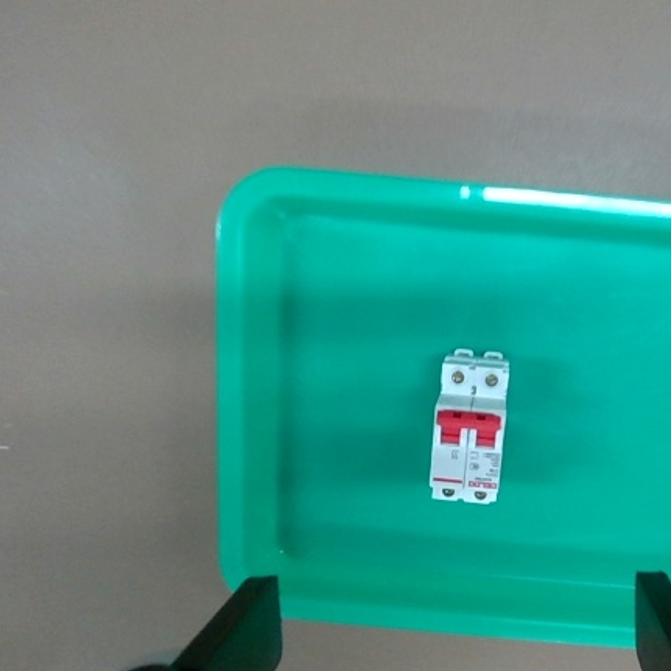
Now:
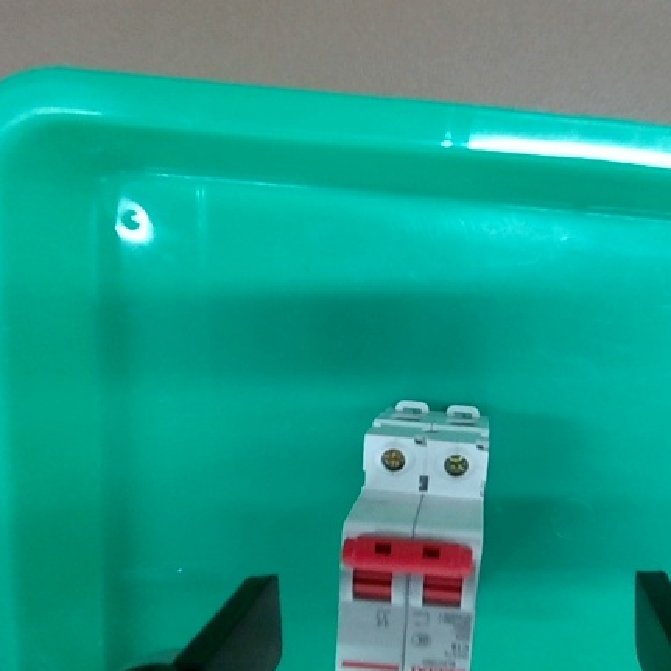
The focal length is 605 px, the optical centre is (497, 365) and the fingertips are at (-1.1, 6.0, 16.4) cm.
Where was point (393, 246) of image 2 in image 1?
[452, 259]
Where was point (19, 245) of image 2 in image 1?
[248, 260]
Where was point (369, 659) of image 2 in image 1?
[447, 476]
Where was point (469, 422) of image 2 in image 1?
[497, 360]
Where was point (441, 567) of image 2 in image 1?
[485, 425]
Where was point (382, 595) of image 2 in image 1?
[455, 441]
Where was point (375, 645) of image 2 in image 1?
[450, 468]
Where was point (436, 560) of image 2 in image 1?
[483, 422]
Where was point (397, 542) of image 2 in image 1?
[464, 413]
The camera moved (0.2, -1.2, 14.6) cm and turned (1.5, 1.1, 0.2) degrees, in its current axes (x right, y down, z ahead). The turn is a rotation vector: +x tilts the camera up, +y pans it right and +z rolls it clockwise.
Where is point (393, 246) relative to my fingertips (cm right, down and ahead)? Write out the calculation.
Match in image 1: (452, 259)
Lens distortion: small
Corrected for the turn = (452, 259) rotated by (-1.5, -1.1, -0.2) degrees = (440, 275)
Parallax in x = 440 − 393 = 47 px
Pixels from centre = 440 − 497 = -57 px
Depth = (focal length × move right − pixels from centre × move ahead) ÷ parallax = (605 × 0.2 − (-57) × 14.6) ÷ 47 = (121 − (-832.2)) ÷ 47 = 953.2 ÷ 47 = 20.3 cm
Right of the camera = (x − centre x) × depth ÷ focal length = (393 − 497) × 20.3 ÷ 605 = -3.5 cm
Down from the camera = (y − centre y) × depth ÷ focal length = (246 − 365) × 20.3 ÷ 605 = -4.0 cm
From the fingertips = (right, down, depth) − fingertips = (-3.5, -4.0, 20.3) − (-1.1, 6.0, 16.4) = (-2.4, -10.0, 3.9) cm
If I closed now, would that point be between the fingertips? no
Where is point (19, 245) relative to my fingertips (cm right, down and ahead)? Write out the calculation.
Match in image 1: (248, 260)
Lens distortion: small
Corrected for the turn = (248, 260) rotated by (-1.5, -1.1, -0.2) degrees = (235, 276)
Parallax in x = 235 − 19 = 216 px
Pixels from centre = 235 − 497 = -262 px
Depth = (focal length × move right − pixels from centre × move ahead) ÷ parallax = (605 × 0.2 − (-262) × 14.6) ÷ 216 = (121 − (-3825.2)) ÷ 216 = 3946.2 ÷ 216 = 18.3 cm
Right of the camera ≈ -14.7 cm
Down from the camera ≈ -3.7 cm
From the fingertips = (right, down, depth) − fingertips = (-14.7, -3.7, 18.3) − (-1.1, 6.0, 16.4) = (-13.6, -9.7, 1.9) cm
If I closed now, would that point be between the fingertips? no
